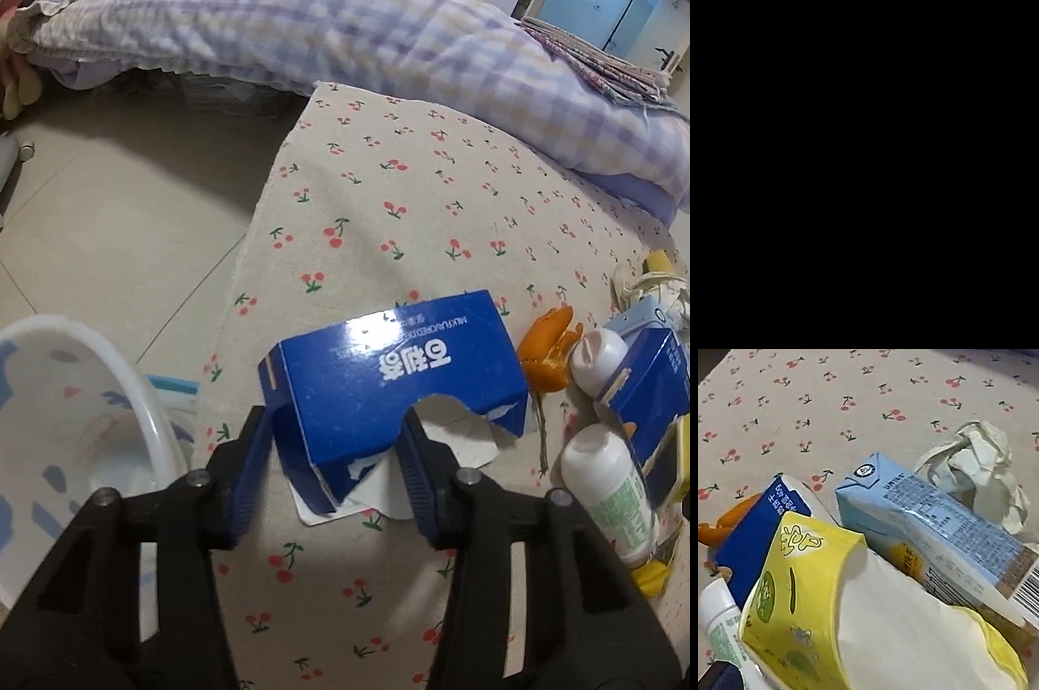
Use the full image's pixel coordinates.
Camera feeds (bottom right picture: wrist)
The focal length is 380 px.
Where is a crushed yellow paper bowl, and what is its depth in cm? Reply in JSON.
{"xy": [901, 646], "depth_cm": 10.4}
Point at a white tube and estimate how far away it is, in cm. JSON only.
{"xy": [766, 676], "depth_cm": 15.2}
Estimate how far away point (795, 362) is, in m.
0.315
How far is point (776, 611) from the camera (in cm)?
10.9
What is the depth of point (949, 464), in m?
0.182
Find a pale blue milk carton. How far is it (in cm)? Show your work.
Position in the image: (944, 542)
Endpoints: (932, 571), (972, 511)
Span in the image = sqrt((972 - 932)**2 + (571 - 511)**2) = 72 px
Real span ~ 3.3 cm
Depth = focal length * real span / span in the image = 380 * 3.3 / 72 = 17.4 cm
